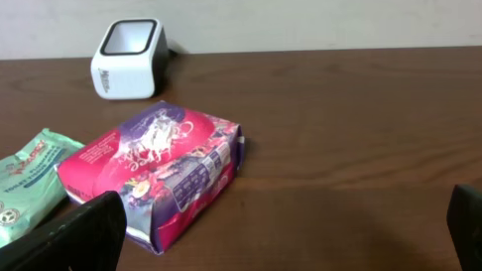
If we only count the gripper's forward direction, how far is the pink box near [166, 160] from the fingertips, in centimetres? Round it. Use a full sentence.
Along where the gripper points, the separation between its tips and the pink box near [166, 160] is 16 centimetres.

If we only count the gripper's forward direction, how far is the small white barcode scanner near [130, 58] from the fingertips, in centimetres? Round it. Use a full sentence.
Along where the gripper points, the separation between its tips and the small white barcode scanner near [130, 58] is 36 centimetres.

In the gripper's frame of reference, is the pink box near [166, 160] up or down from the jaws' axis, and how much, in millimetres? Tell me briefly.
It's 92 millimetres down.

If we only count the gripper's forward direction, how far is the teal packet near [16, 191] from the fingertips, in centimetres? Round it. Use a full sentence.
Along where the gripper points, the separation between its tips and the teal packet near [16, 191] is 14 centimetres.

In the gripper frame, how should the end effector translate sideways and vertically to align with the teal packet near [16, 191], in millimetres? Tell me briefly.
Shift 229 millimetres to the left and 113 millimetres down.

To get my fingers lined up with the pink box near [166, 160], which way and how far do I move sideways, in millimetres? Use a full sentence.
I need to move sideways to line up with the pink box near [166, 160], and the move is 101 millimetres to the left.

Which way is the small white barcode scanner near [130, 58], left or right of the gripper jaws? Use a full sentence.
With respect to the fingers, the small white barcode scanner near [130, 58] is located on the left.

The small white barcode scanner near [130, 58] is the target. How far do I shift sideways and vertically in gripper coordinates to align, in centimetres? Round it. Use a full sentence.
It's 21 centimetres to the left and 6 centimetres down in the gripper's frame.

